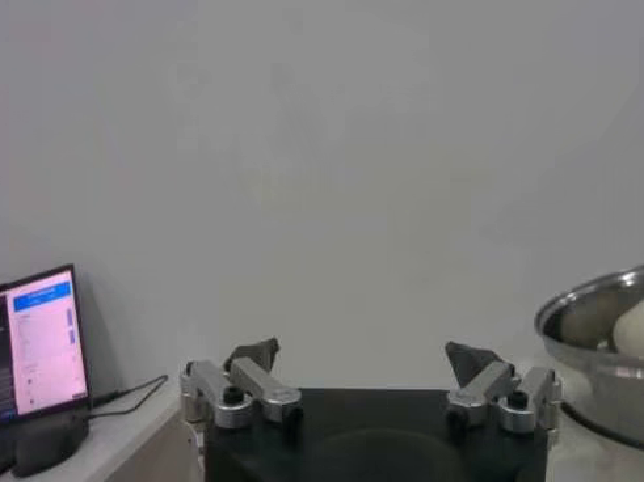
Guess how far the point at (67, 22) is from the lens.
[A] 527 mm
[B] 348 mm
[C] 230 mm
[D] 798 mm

D

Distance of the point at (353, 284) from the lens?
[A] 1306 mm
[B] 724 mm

B

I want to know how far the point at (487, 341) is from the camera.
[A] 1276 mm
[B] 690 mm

B

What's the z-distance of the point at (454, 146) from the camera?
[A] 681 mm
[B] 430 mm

A

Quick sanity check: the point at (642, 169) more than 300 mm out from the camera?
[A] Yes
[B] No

A

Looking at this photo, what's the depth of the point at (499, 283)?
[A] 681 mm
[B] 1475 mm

A

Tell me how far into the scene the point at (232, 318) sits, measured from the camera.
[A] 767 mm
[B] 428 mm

A

